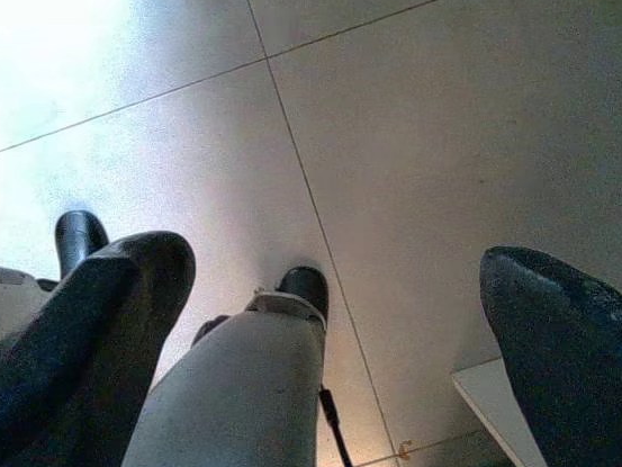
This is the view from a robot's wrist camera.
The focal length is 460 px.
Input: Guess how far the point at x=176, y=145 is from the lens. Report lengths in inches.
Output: It's roughly 23 inches from the lens.
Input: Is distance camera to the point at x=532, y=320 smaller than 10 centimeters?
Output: yes
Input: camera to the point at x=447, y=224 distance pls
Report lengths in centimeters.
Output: Looks like 59 centimeters.
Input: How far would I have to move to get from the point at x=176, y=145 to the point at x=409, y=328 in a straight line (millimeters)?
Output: They're about 388 millimeters apart.
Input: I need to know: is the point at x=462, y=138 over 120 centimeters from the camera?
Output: no
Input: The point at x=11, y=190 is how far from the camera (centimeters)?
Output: Depth: 60 centimeters.
